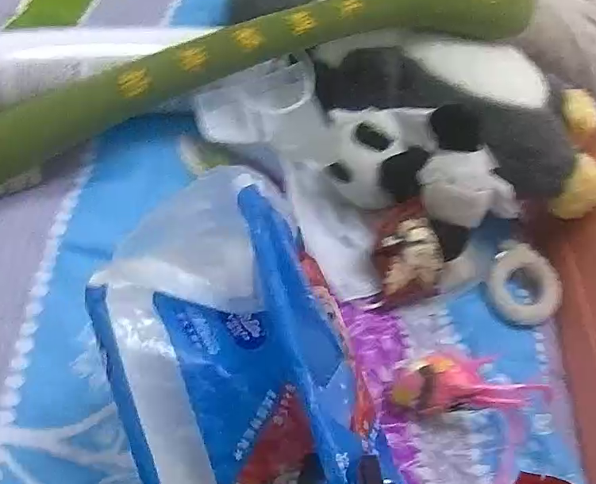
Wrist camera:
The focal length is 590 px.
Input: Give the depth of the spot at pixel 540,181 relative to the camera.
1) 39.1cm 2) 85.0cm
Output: 1) 39.1cm
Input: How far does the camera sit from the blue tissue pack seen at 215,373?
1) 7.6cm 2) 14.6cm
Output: 2) 14.6cm
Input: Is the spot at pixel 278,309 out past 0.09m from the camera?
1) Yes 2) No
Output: 1) Yes
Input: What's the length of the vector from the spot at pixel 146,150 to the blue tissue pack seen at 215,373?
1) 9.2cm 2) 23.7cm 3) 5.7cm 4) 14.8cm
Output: 2) 23.7cm
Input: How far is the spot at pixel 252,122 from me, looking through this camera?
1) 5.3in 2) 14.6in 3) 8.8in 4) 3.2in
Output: 2) 14.6in
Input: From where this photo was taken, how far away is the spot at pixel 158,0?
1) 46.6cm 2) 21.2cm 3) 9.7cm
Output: 1) 46.6cm
